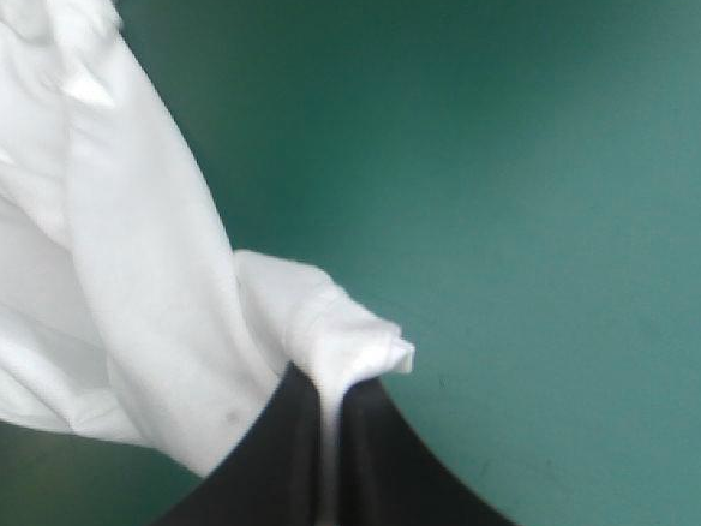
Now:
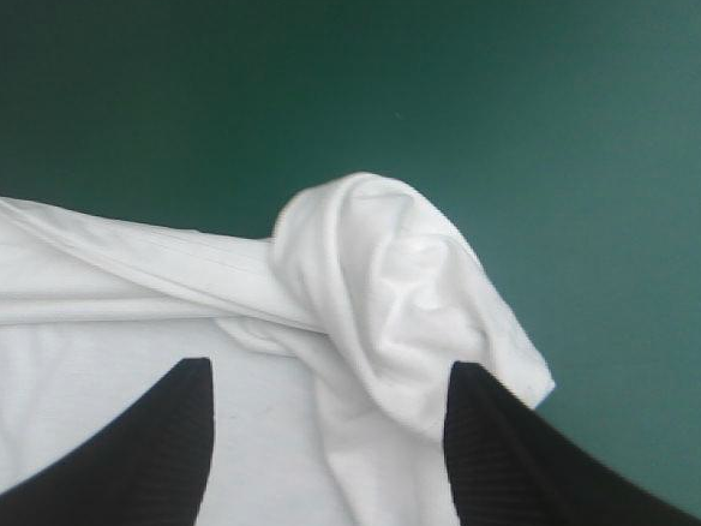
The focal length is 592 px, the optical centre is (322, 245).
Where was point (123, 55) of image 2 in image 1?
out of view
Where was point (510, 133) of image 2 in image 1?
[568, 21]
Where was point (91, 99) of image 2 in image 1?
out of view
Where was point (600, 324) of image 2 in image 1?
[601, 137]
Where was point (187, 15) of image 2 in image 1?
out of view
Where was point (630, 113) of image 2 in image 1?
[642, 21]
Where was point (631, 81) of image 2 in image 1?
[646, 3]
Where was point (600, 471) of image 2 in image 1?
on the gripper
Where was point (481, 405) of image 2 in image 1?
on the gripper
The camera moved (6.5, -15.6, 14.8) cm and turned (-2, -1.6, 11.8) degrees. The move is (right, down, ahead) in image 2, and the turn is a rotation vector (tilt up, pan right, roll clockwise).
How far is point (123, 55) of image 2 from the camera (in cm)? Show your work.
Same point in image 1: out of view, so can't triangulate
Estimated depth ≈ 31.9 cm
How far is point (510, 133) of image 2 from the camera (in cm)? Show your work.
Same point in image 1: (568, 21)
Lens distortion: small
Without the rotation = (568, 21) rotated by (2, 1.6, -11.8) degrees = (537, -54)
Shift in y = -54 − 133 = -187 px
Pixels from centre = -54 − 245 = -299 px
Depth = (focal length × move down − pixels from centre × move ahead) / shift = (592 × (-15.6) − (-299) × 14.8) / (-187) = (-9235.2 − (-4425.2)) / (-187) = -4810 / (-187) = 25.7 cm
